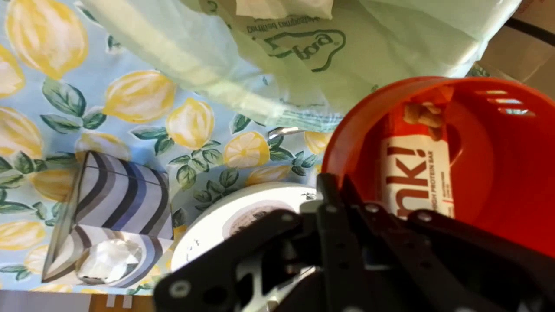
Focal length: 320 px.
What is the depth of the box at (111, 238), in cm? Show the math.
Real size ≈ 16.1 cm
Edge pixels: (97, 284), (135, 163)
Apparent size = √((135 − 97)² + (284 − 163)²) = 127 px
Distance from the camera = focal length × real size / apparent size = 320 × 16.1 / 127 = 40.6 cm
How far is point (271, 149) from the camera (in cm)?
52.3
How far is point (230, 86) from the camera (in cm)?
20.4
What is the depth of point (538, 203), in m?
0.188
